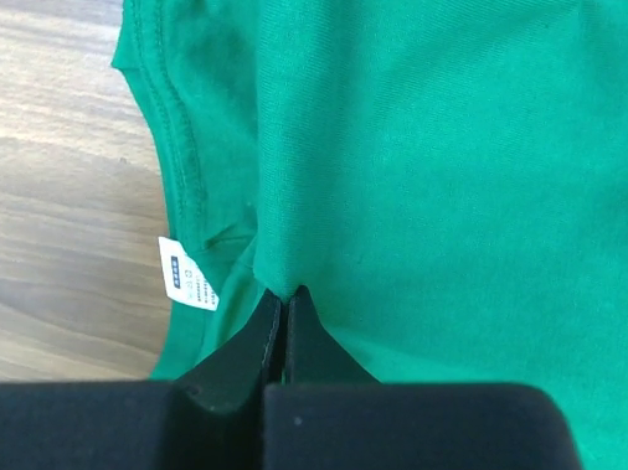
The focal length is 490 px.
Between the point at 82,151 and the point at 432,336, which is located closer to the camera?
the point at 432,336

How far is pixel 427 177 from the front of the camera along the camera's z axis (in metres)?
0.16

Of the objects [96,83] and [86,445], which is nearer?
[86,445]

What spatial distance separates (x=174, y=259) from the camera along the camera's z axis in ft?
0.66

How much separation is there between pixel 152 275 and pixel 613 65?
0.617 feet

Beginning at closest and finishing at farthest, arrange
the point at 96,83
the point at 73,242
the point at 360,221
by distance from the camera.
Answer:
the point at 360,221 < the point at 96,83 < the point at 73,242

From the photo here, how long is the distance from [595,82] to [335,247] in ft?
0.31

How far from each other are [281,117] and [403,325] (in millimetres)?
87

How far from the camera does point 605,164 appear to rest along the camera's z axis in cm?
15.7

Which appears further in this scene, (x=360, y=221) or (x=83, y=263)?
(x=83, y=263)

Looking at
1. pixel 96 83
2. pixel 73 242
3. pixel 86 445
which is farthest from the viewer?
pixel 73 242

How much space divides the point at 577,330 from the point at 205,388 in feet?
0.48

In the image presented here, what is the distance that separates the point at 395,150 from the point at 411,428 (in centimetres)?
13.8

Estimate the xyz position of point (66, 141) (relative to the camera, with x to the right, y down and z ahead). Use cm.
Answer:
(-10.3, -3.9, 20.0)

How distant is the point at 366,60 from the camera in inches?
6.06

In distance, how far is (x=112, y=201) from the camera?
205mm

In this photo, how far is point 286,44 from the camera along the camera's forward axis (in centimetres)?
14.4

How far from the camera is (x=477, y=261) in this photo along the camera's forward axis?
0.17 metres

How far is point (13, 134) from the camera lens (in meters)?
0.20

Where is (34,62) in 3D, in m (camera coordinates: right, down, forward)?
(-0.111, -0.068, 0.191)

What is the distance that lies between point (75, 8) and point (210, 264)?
0.358ft

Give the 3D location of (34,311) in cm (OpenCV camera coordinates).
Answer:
(-13.8, 3.8, 23.7)

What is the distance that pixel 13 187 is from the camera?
0.21 meters
